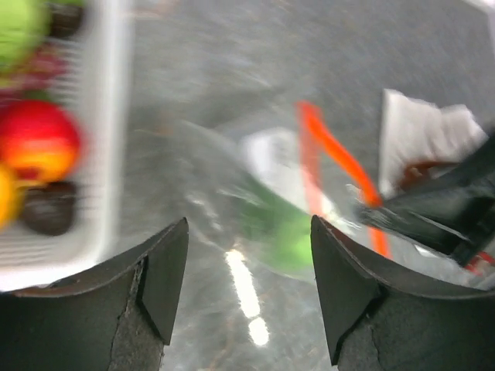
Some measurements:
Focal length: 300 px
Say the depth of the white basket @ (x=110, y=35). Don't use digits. twenty-seven centimetres
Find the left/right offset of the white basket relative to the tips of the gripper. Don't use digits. left by twelve centimetres
